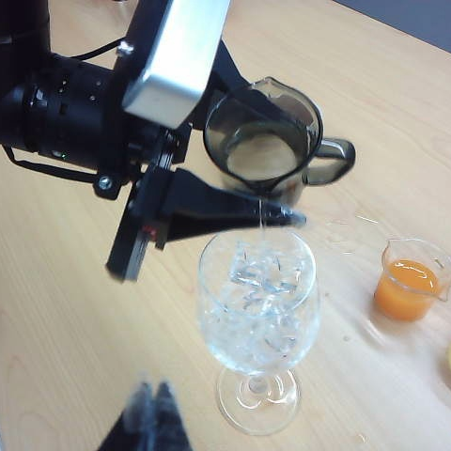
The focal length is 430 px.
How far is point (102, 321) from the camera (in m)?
0.45
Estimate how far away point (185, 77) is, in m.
0.15
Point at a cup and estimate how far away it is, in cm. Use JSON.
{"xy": [263, 131], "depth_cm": 22.6}
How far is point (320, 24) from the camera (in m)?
0.80
